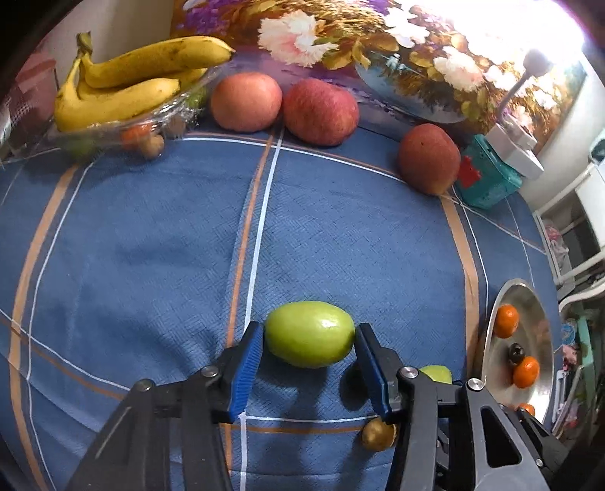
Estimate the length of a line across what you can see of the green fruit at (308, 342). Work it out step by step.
Physical span ≈ 3.7 cm
Endpoints: (307, 368), (311, 300)
Span in the image = √((311 − 307)² + (368 − 300)²) = 68 px
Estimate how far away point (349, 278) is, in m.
0.163
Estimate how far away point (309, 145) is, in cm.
21.0
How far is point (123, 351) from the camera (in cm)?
10.7
